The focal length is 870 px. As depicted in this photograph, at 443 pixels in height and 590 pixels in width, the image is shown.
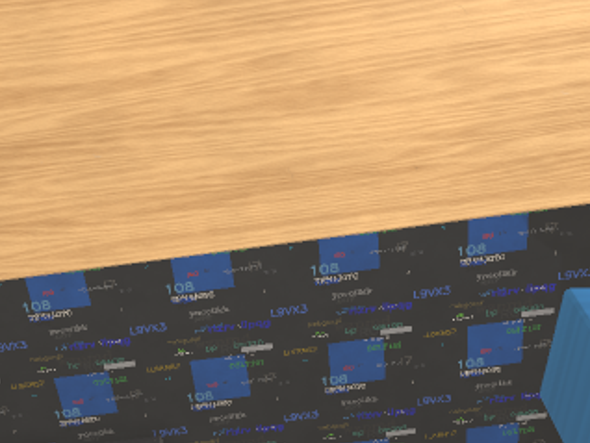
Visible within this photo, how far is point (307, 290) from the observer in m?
1.407

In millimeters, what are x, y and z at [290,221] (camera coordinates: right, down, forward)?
(-2, 0, 381)

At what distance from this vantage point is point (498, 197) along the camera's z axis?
0.387 meters

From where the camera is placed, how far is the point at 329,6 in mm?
333

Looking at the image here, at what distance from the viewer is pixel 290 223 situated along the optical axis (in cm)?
38.2

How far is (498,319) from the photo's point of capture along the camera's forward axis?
1481 mm

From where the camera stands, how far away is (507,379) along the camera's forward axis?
5.089 ft

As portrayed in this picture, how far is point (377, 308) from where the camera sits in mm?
1442

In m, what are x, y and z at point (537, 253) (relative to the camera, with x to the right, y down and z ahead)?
(0.376, 0.048, 1.418)

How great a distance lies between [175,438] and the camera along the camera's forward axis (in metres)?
1.544

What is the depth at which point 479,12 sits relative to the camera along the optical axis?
0.341 m
